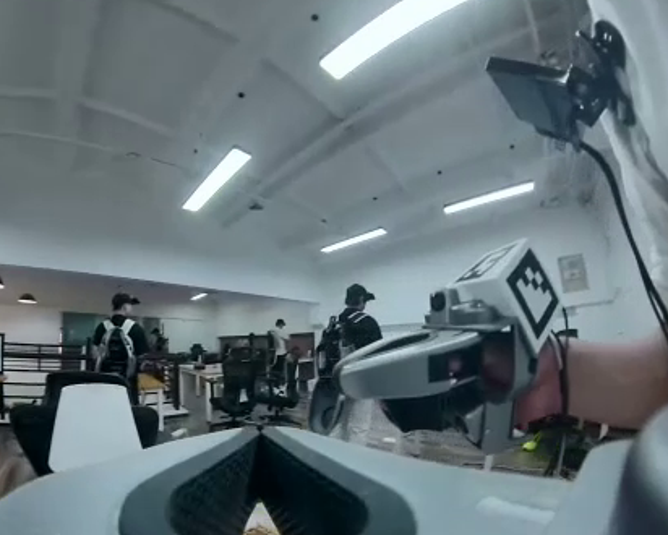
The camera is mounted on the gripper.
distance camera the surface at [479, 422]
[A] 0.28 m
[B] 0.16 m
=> [B] 0.16 m
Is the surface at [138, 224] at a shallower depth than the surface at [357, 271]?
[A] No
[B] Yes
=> [B] Yes
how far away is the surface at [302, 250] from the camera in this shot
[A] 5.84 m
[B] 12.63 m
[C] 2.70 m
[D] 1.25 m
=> [A] 5.84 m
